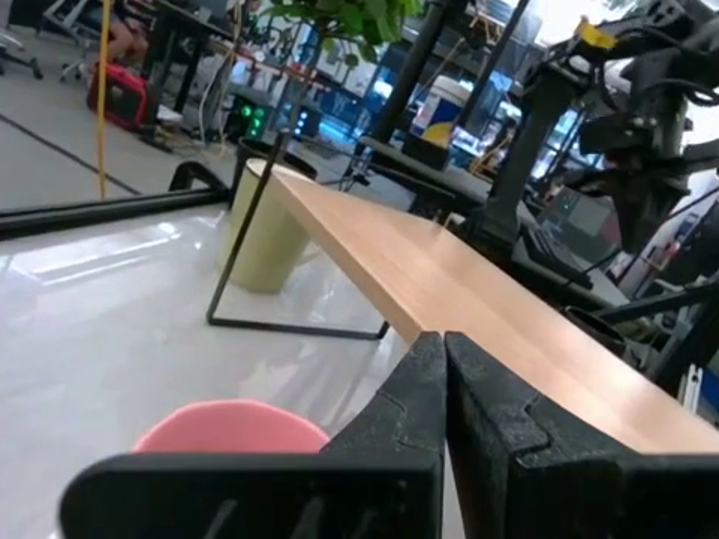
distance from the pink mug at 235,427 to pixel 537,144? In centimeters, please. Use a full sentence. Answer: The pink mug at 235,427 and pixel 537,144 are 66.1 cm apart.
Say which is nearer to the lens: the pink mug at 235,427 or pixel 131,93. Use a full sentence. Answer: Between the pink mug at 235,427 and pixel 131,93, the one closer to the camera is the pink mug at 235,427.
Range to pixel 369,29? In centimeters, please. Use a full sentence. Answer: The distance from the camera to pixel 369,29 is 62.1 cm.
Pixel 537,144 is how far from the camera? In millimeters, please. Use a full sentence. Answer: The camera sees pixel 537,144 at a depth of 727 mm.
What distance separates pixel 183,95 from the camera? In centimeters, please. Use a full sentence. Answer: Pixel 183,95 has a depth from the camera of 412.8 cm.
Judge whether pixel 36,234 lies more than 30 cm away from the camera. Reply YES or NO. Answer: YES
